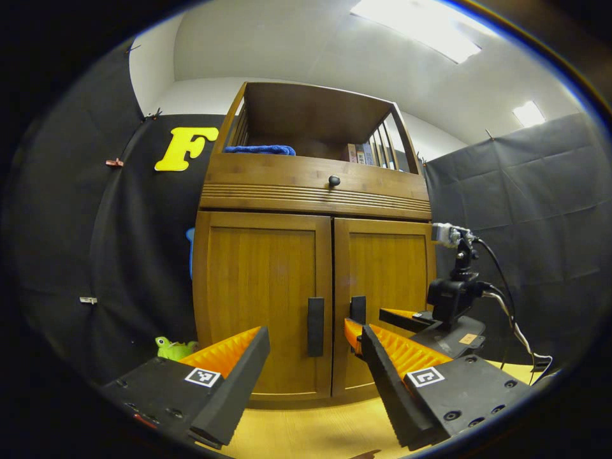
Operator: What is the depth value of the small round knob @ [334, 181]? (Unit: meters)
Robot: 0.433 m
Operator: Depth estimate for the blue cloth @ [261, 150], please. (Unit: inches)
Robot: 19.1 in
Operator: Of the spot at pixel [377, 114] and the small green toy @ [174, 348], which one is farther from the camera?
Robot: the spot at pixel [377, 114]
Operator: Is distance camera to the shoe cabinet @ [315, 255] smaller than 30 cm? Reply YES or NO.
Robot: NO
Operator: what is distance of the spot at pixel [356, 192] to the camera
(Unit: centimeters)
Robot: 45.4 cm
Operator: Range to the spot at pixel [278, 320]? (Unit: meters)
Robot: 0.364 m
